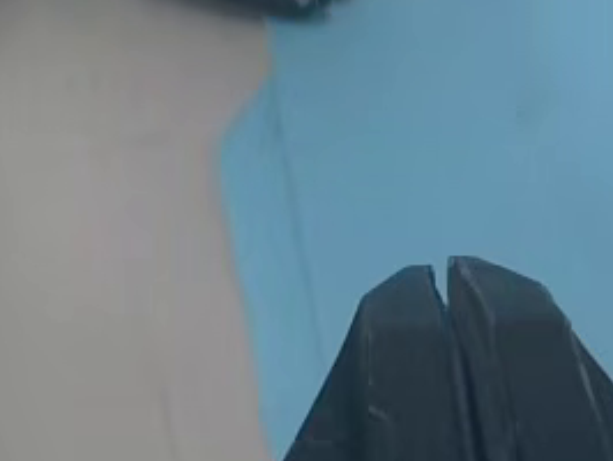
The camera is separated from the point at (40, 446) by 5 inches.
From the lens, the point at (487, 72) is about 6 inches away.
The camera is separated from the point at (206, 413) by 5 inches.
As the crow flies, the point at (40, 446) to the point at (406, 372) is 3 inches.
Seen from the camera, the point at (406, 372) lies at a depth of 3 inches.
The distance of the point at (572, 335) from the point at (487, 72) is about 3 inches.
